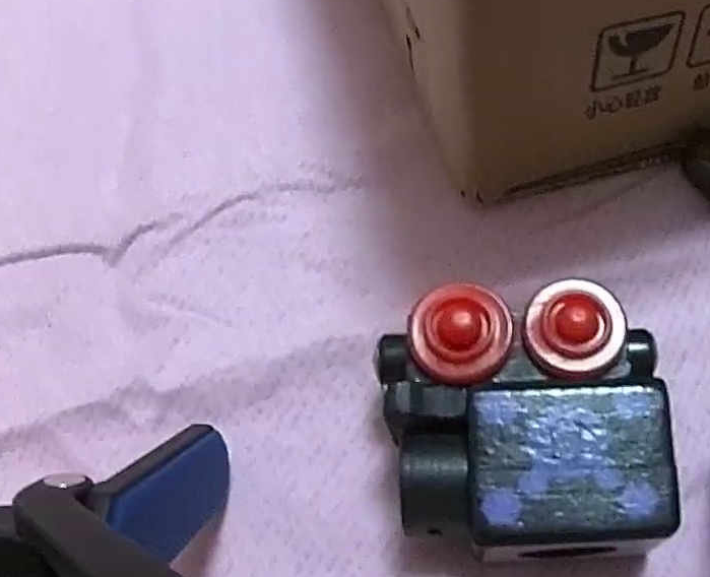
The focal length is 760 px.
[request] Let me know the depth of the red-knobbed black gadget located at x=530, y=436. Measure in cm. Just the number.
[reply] 12.4
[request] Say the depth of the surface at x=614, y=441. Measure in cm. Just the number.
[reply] 12.2
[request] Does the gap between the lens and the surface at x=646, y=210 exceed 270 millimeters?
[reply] no
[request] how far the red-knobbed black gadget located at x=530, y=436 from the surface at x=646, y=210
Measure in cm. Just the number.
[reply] 7.9
